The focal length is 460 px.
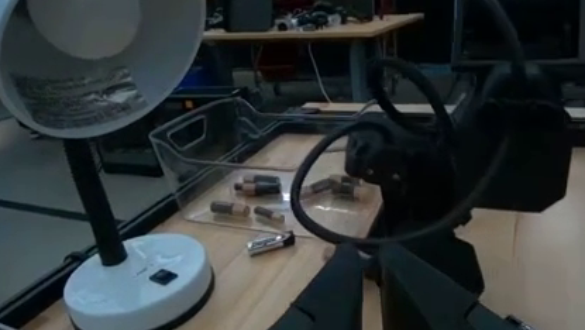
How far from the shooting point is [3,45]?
0.259 m

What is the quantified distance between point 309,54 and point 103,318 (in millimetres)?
2899

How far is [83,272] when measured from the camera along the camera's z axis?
41.5 cm

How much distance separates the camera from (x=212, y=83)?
3457 millimetres

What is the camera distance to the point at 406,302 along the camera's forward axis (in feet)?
0.255

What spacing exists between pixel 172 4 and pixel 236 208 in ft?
0.956

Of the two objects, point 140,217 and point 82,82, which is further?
point 140,217

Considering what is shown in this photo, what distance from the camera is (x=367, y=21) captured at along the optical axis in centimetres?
285.7

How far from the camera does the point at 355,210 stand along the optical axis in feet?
1.698

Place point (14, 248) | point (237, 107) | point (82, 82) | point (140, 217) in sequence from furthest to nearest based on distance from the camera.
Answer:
1. point (14, 248)
2. point (237, 107)
3. point (140, 217)
4. point (82, 82)

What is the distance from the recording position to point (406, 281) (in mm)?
81

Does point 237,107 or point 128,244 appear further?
point 237,107

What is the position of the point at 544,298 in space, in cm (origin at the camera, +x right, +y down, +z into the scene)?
(20.2, 10.7, 34.7)

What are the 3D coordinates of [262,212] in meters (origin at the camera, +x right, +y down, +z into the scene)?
(-0.033, 0.054, 0.523)

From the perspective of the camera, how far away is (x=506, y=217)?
0.466 meters

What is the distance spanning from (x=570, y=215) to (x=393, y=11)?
10.372 feet

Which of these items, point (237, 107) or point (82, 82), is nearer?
point (82, 82)

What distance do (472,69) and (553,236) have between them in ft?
0.803

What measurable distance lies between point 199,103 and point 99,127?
7.783ft

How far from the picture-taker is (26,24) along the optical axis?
26.8cm

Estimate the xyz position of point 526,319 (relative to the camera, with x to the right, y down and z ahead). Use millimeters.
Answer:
(179, 118, 331)

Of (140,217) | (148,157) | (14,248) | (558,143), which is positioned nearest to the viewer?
(558,143)

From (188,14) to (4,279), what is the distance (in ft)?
7.284
